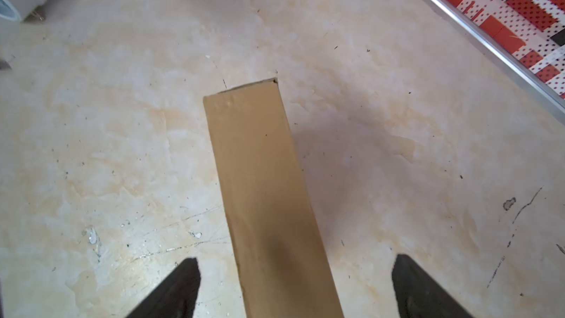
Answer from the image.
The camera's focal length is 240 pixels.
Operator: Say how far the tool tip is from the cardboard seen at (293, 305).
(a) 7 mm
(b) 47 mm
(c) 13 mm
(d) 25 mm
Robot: (b)
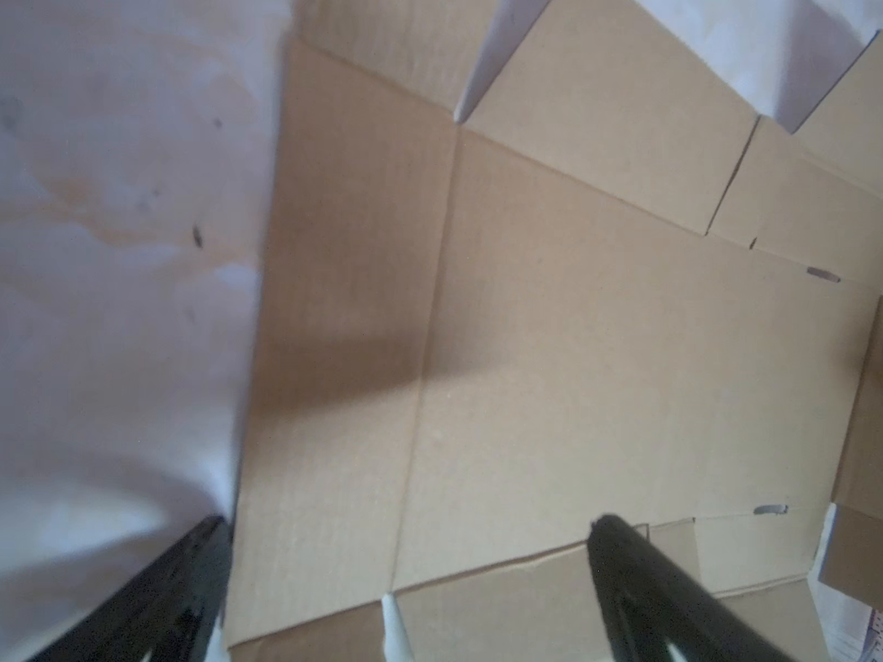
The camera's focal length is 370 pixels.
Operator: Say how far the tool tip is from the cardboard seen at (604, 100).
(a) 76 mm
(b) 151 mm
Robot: (b)
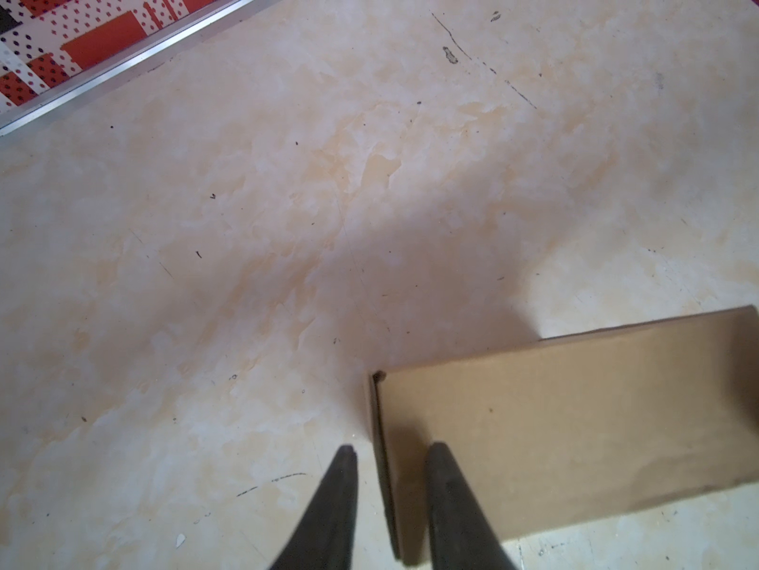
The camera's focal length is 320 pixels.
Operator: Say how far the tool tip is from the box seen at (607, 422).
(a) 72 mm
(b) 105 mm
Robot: (a)
